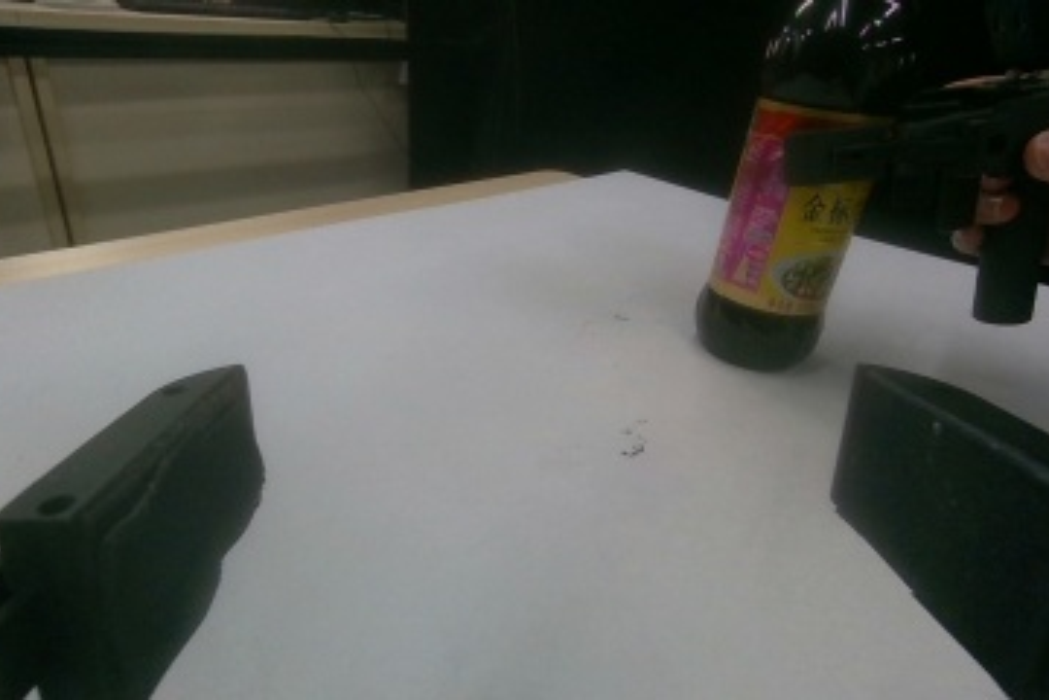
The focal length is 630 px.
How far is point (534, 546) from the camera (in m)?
0.215
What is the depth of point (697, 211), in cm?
60.0
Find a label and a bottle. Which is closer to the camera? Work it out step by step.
Label: pixel (788, 231), depth ≈ 30.0 cm
Bottle: pixel (837, 80), depth ≈ 26.8 cm
Comparison: 26.8 < 30.0
Closer to the camera: bottle
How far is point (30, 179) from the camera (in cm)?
128.1
